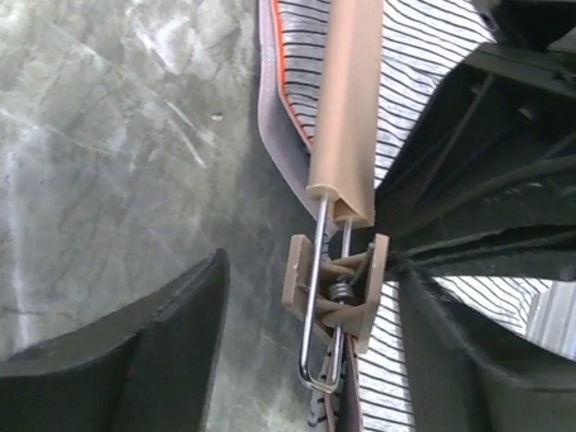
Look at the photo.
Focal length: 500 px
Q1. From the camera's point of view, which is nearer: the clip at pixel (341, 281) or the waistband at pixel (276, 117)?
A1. Should be the clip.

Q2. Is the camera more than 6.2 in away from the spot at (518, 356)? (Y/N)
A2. N

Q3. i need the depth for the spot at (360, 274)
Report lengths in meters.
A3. Depth: 0.145 m.

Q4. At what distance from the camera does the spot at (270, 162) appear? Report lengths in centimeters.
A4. 23.3 cm from the camera.

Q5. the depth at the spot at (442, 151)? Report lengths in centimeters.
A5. Roughly 15.7 cm from the viewpoint.

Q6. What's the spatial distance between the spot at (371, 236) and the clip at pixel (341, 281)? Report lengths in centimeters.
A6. 1.9 cm

